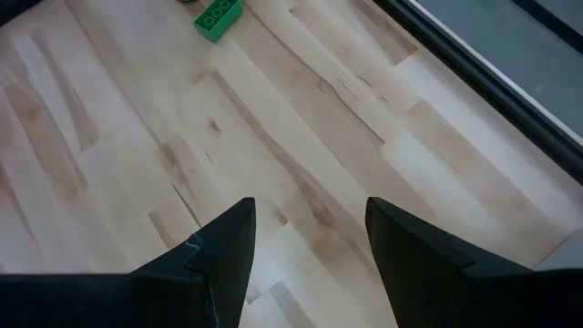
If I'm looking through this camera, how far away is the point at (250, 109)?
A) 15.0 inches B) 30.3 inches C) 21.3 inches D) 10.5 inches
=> A
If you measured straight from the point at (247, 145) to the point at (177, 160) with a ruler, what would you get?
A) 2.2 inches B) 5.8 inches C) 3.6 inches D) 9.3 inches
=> C
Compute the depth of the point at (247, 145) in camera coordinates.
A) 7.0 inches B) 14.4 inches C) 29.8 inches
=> B
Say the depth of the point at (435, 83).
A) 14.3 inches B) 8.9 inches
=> A
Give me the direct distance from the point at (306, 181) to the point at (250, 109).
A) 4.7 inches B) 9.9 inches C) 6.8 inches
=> A
